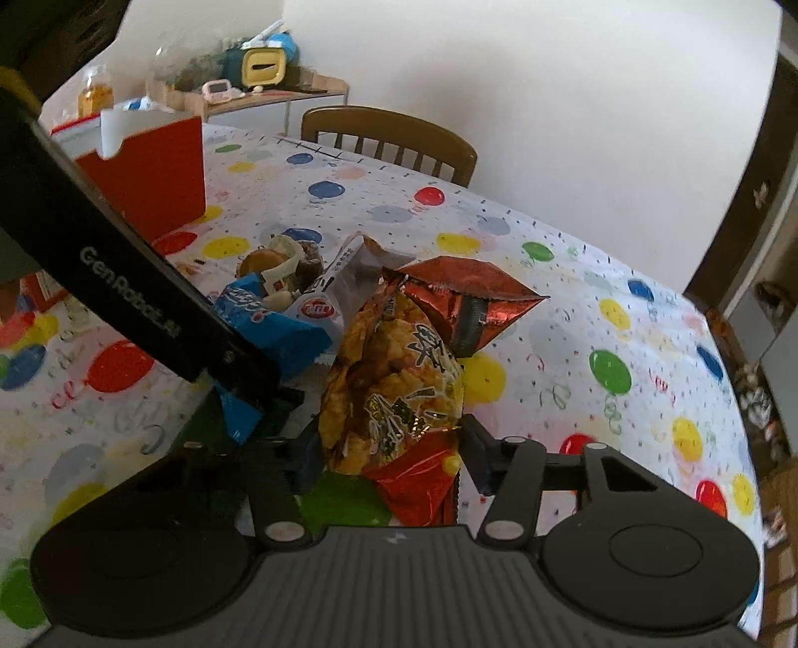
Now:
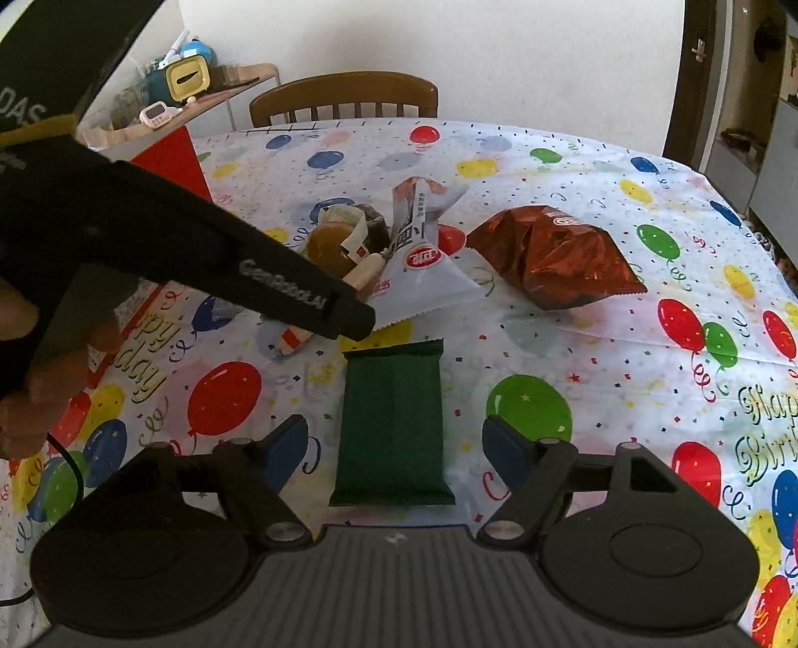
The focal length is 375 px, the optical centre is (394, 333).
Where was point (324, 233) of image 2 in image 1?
[258, 258]
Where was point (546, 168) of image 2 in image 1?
[530, 263]
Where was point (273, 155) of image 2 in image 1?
[288, 169]
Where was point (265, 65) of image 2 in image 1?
[340, 81]
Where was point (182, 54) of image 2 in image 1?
[267, 42]
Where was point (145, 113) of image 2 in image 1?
[208, 86]
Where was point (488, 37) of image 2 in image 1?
[552, 122]
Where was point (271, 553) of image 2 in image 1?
on the gripper
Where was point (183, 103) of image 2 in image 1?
[249, 90]
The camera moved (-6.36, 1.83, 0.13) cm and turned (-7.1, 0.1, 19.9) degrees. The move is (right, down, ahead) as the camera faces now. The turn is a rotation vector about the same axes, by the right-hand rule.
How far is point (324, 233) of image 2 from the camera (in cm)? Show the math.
In image 1: (258, 258)
Lens distortion: too large to triangulate
Depth by eye ≈ 23.2 cm
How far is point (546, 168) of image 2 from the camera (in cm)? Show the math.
In image 1: (530, 263)
Lens distortion: too large to triangulate
Depth by eye ≈ 34.9 cm
